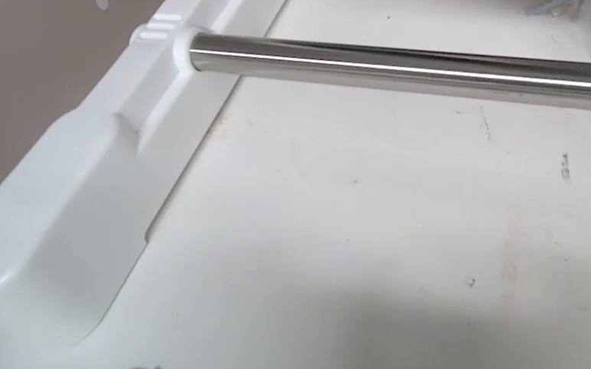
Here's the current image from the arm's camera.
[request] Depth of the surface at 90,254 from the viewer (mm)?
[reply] Approximately 216 millimeters.
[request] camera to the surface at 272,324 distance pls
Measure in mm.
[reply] Approximately 202 millimeters.
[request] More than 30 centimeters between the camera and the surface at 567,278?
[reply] No.
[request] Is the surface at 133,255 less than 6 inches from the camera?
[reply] No.
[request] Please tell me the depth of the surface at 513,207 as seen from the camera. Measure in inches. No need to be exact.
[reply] Approximately 8 inches.
